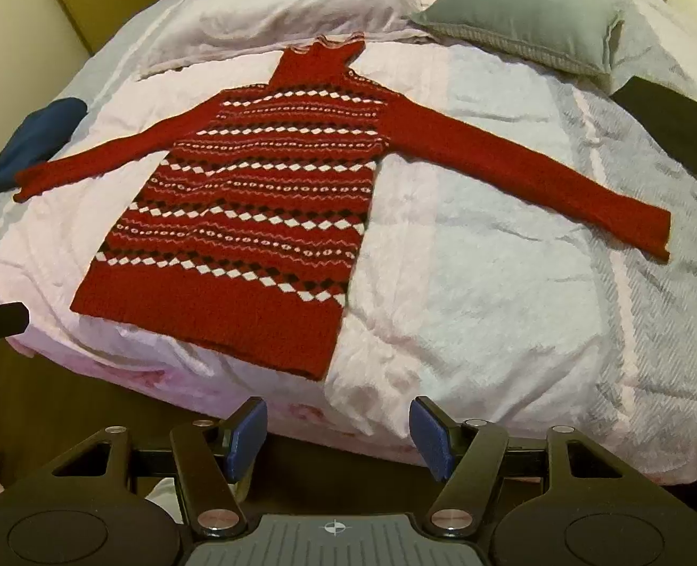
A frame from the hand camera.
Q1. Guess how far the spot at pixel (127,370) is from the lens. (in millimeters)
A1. Approximately 530 mm.

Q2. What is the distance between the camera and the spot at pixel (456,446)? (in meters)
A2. The spot at pixel (456,446) sits about 0.086 m away.

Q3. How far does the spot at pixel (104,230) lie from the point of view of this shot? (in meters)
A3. Maybe 0.563 m.

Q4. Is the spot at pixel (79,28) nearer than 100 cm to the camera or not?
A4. No.

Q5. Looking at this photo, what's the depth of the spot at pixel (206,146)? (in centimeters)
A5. The spot at pixel (206,146) sits about 64.1 cm away.

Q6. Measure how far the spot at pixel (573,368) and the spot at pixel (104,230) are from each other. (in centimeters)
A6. Best guess: 69.3 cm.

